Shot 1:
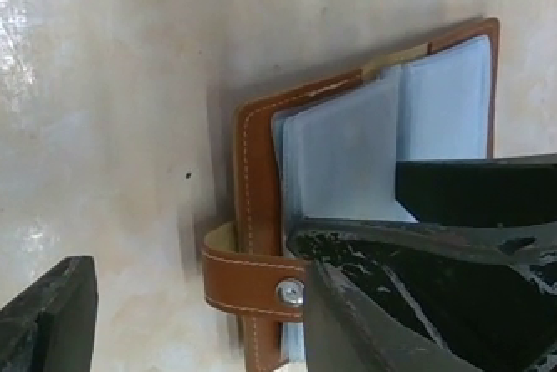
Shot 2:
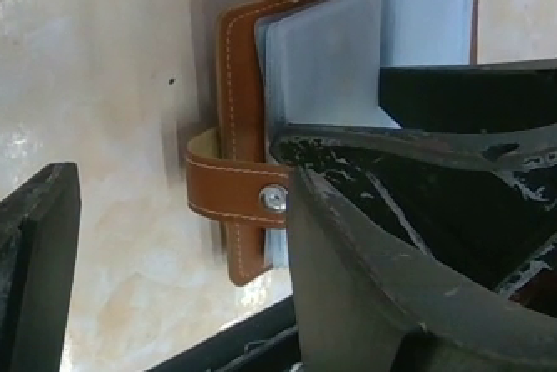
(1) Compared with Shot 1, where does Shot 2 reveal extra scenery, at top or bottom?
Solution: bottom
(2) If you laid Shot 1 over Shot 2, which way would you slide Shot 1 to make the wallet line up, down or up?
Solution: up
